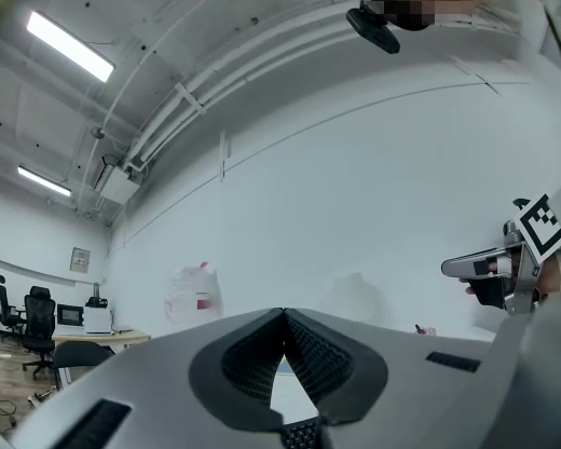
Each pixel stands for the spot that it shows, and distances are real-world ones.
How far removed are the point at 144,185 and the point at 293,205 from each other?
10.729 ft

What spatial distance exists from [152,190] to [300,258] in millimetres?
2789

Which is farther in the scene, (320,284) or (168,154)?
(168,154)

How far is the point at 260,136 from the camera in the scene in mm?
1383

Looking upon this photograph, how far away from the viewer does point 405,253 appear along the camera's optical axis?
2.034 ft

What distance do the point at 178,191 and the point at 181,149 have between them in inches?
36.86

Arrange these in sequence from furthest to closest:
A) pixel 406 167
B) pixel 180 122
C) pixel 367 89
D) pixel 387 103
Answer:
pixel 180 122
pixel 367 89
pixel 387 103
pixel 406 167

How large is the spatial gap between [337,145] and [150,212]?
8.439 ft

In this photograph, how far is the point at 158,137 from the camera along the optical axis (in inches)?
59.77

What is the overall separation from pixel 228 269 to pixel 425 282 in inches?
43.70

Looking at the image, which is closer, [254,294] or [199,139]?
[254,294]

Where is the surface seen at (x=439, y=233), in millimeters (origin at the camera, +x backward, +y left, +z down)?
(-564, -734, 39)

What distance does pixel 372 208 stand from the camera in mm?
749

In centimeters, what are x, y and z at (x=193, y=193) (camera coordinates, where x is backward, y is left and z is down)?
(-155.7, 89.0, -31.7)

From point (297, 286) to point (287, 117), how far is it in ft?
4.55

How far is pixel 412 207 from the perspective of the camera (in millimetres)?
656

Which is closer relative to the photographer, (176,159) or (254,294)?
(254,294)

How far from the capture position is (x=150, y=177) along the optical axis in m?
2.57

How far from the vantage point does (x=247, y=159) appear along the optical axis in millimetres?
1315

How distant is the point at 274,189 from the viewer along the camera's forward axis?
1.07 m

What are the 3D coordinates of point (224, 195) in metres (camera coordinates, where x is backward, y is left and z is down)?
(-1.298, 0.457, -0.236)

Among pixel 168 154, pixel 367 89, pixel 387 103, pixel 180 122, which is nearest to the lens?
pixel 387 103

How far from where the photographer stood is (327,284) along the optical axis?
0.74 metres
